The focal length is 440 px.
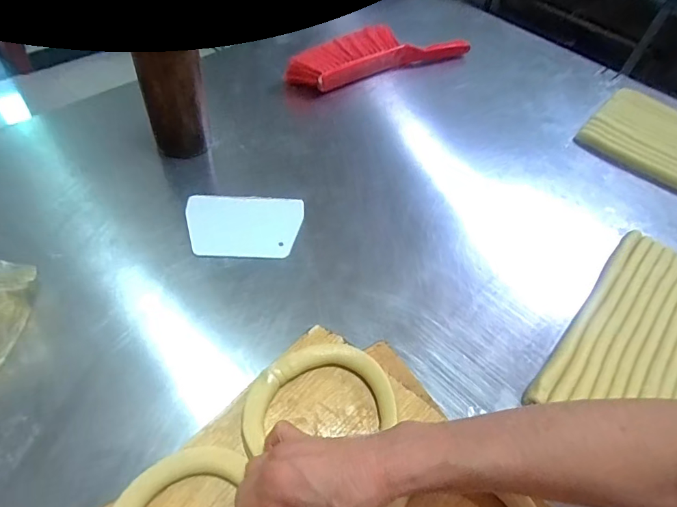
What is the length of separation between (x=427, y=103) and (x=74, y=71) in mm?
2087

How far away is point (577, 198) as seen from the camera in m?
0.693

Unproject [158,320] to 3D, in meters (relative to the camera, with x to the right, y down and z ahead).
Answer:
(-0.196, 0.073, 0.479)

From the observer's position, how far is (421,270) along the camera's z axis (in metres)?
0.562

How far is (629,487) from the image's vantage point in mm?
260

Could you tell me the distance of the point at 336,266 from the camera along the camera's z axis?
1.808ft

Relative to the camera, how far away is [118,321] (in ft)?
1.549

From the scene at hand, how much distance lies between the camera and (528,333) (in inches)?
20.57

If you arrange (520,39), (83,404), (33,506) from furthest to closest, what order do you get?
(520,39)
(83,404)
(33,506)

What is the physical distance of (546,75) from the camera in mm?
914

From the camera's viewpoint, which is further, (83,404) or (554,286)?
(554,286)

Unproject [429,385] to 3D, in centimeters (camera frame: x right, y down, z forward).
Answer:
(9.6, 14.0, 46.5)

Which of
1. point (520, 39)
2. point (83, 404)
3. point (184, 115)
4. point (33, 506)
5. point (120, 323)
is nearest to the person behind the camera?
point (33, 506)

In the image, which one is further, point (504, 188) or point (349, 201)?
point (504, 188)

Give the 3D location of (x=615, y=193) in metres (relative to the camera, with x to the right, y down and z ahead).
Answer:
(0.437, -0.095, 0.696)

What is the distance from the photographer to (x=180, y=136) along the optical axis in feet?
2.008

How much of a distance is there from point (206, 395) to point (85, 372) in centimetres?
12.1

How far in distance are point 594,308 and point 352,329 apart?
0.968 feet

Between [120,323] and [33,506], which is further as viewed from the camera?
[120,323]

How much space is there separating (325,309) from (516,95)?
1.962 feet

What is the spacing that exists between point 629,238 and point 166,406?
63.1cm

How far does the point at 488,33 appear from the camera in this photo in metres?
1.004

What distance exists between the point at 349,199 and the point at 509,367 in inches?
11.95
